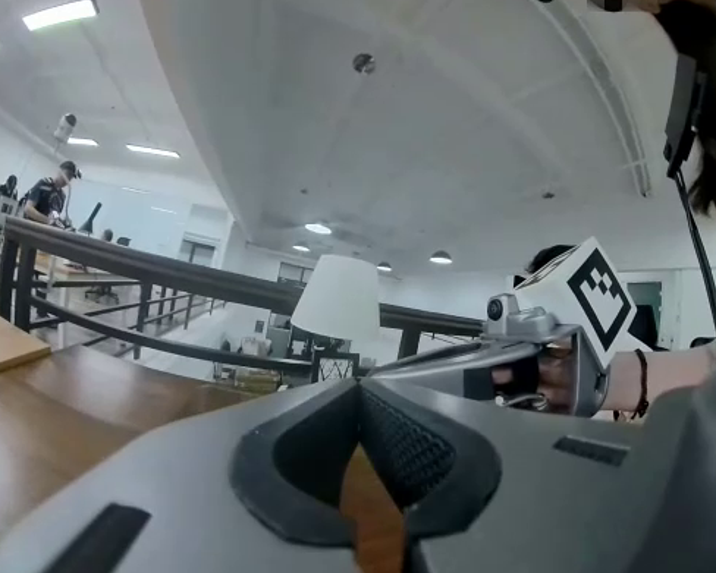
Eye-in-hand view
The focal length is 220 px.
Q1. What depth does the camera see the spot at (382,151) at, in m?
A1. 2.797 metres

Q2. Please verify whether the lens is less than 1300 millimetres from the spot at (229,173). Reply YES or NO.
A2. NO

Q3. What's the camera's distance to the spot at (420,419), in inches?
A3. 2.8 inches

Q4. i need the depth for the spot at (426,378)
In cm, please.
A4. 12.3 centimetres

